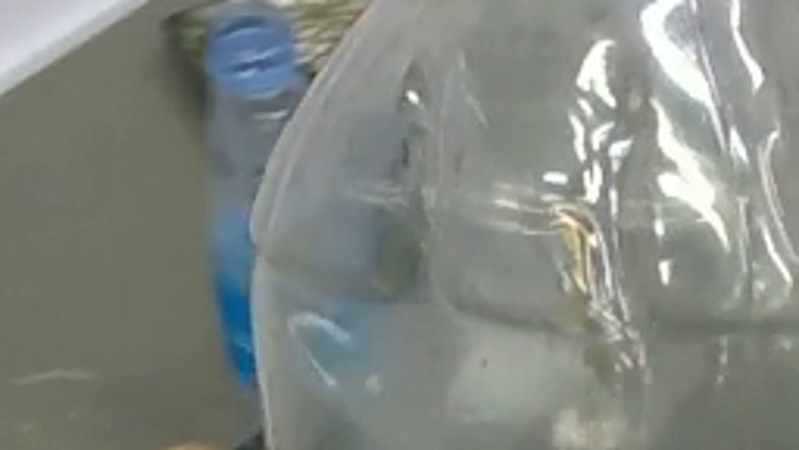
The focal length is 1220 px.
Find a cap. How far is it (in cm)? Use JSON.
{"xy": [248, 51], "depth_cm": 45.0}
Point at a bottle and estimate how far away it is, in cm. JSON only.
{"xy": [575, 379], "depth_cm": 8.9}
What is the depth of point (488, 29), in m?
0.09
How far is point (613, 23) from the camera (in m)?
0.09
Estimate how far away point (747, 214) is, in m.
0.09
